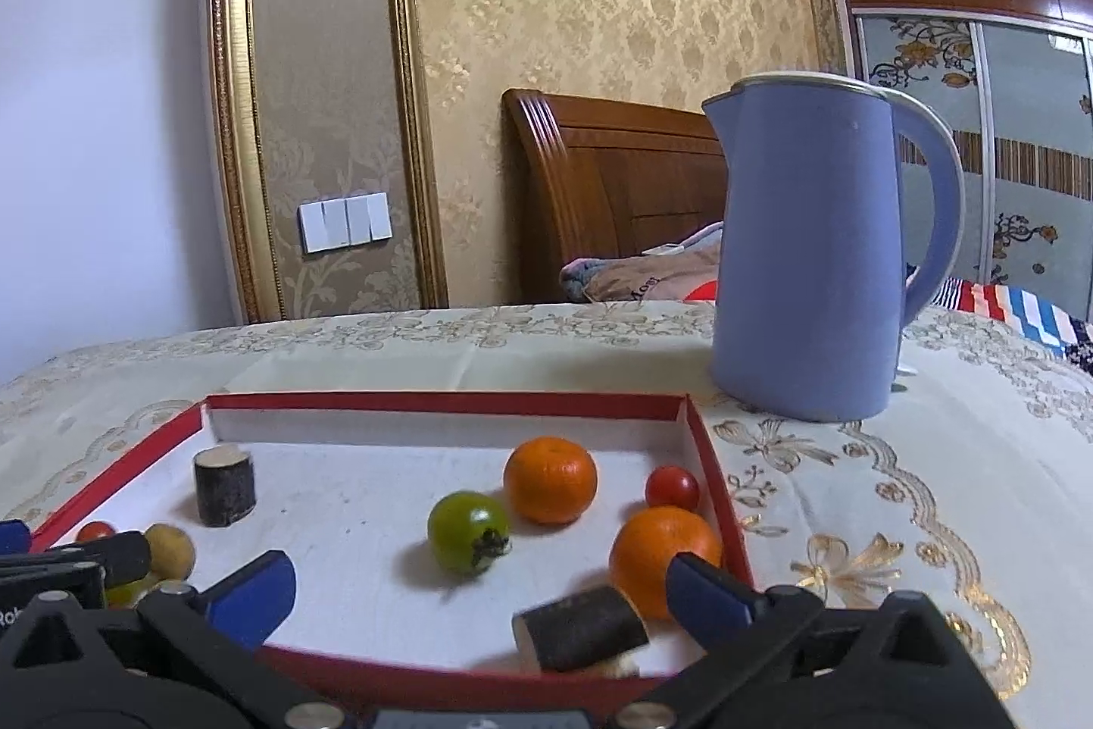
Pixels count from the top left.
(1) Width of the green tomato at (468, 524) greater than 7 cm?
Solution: no
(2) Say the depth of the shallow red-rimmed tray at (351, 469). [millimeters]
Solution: roughly 320 mm
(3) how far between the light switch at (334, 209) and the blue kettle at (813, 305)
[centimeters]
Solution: roughly 85.2 cm
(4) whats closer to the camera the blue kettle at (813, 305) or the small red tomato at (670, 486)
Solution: the small red tomato
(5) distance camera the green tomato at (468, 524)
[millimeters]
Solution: roughly 220 mm
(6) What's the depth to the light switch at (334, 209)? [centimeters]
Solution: roughly 95.0 cm
